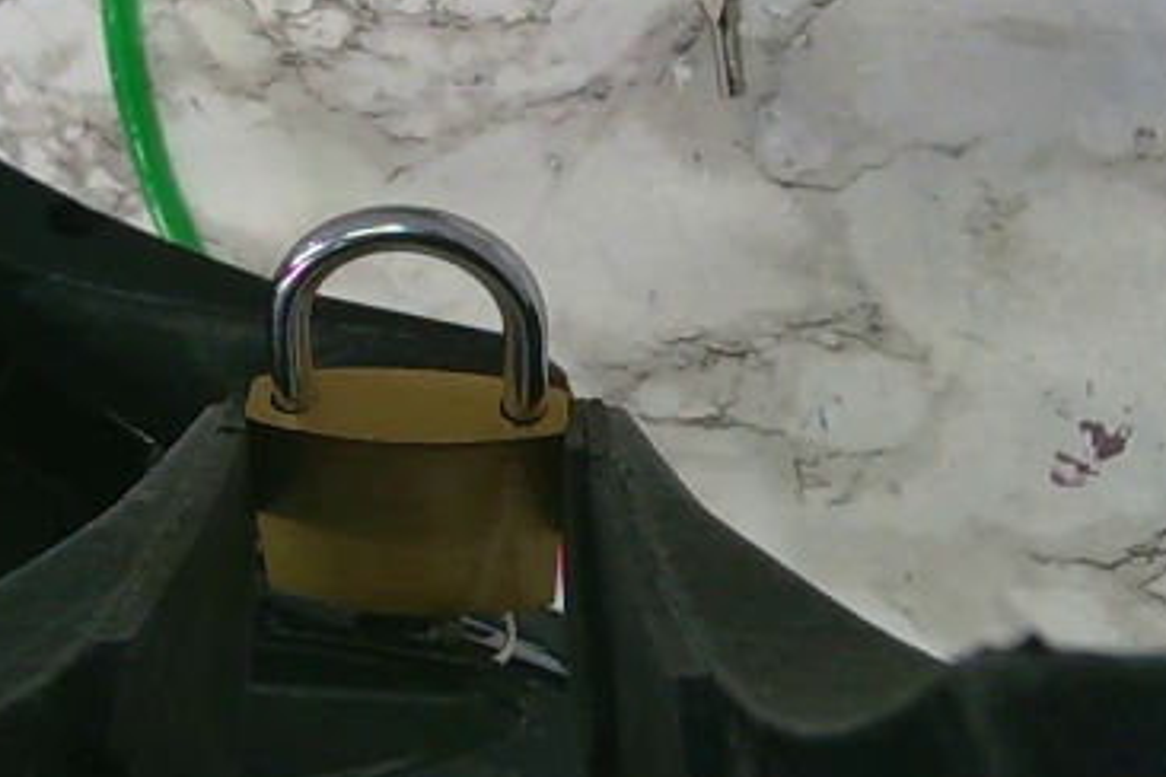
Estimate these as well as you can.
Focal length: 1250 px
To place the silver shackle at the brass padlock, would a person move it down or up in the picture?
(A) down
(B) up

A

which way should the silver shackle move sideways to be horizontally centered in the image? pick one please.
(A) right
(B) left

A

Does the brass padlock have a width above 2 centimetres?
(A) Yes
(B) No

A

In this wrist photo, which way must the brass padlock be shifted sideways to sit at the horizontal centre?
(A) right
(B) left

A

